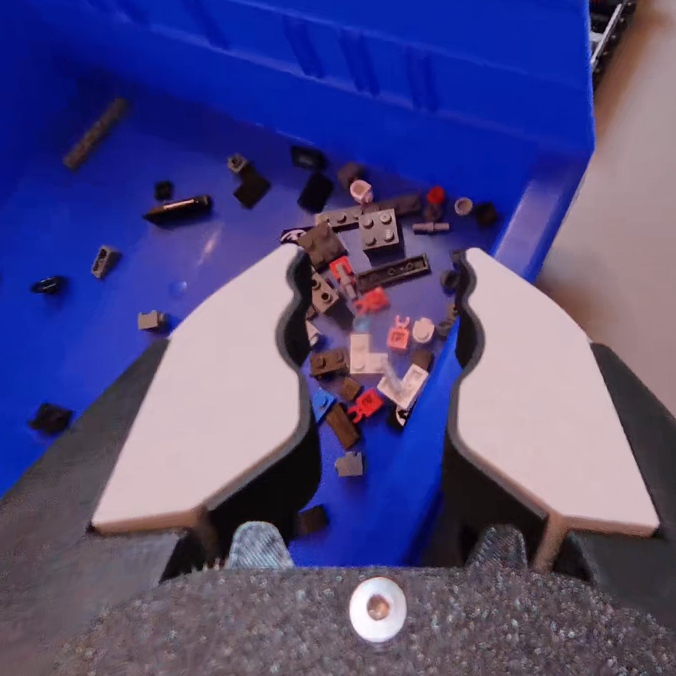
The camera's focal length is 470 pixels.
Estimate the camera's range to the blue bin @ <216, 14>. -> ~16.5 centimetres.
Would you say the point at <553, 173> is behind the point at <106, 466>, depth-wise, from the camera's view? -> Yes.
Please tell me whether the point at <363, 525> or the point at <460, 450> is farther from the camera. -> The point at <363, 525>.
